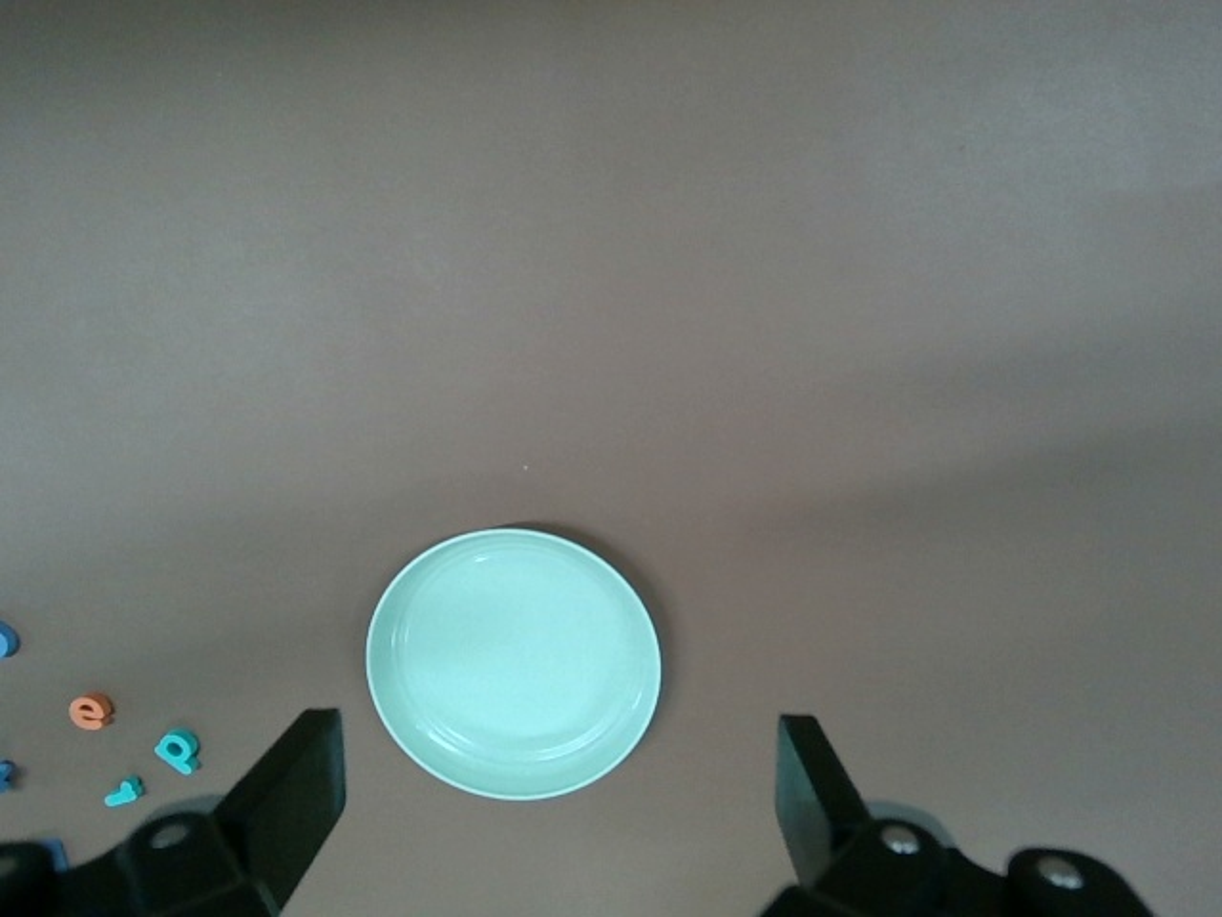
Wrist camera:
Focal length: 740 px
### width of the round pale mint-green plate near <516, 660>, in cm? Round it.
20 cm

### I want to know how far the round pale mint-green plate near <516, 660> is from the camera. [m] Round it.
0.51 m

